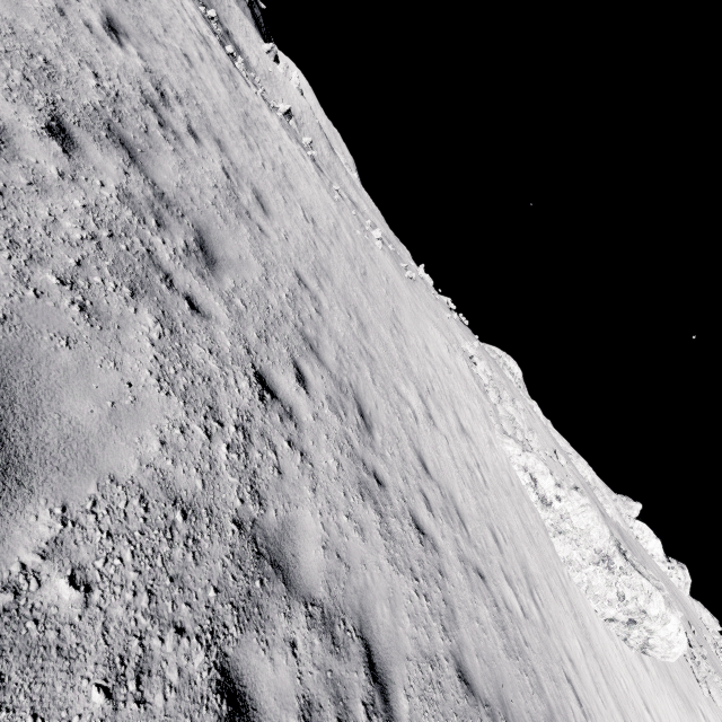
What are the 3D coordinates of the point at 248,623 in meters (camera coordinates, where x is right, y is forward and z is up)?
(-0.91, 2.91, -2.12)

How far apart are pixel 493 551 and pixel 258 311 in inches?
353

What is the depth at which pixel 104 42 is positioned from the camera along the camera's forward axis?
634 centimetres

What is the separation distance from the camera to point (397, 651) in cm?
436

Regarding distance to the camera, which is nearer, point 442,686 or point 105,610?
point 105,610

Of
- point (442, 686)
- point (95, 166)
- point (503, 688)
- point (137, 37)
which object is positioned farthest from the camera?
point (137, 37)

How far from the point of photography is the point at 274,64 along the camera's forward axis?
77438mm

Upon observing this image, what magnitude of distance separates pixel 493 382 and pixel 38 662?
840 inches

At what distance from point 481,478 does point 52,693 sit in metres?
12.4

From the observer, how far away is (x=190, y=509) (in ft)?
9.80

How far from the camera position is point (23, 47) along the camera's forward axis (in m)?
4.30

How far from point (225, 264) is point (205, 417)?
119 inches

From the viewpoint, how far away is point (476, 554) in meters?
8.76

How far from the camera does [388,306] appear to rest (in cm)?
1466

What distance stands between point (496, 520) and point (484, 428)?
18.3ft

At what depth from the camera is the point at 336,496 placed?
4.99 meters

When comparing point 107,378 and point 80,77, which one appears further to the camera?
point 80,77

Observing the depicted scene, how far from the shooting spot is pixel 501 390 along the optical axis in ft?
70.9

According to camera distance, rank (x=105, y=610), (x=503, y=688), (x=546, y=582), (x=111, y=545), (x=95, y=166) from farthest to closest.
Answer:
(x=546, y=582) > (x=503, y=688) > (x=95, y=166) > (x=111, y=545) > (x=105, y=610)

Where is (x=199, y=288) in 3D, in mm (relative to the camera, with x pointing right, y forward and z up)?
(-2158, 4812, 970)

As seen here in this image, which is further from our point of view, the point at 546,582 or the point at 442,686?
the point at 546,582

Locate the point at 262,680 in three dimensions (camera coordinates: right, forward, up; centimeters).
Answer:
(-75, 276, -244)

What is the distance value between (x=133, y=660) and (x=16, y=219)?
3437 mm
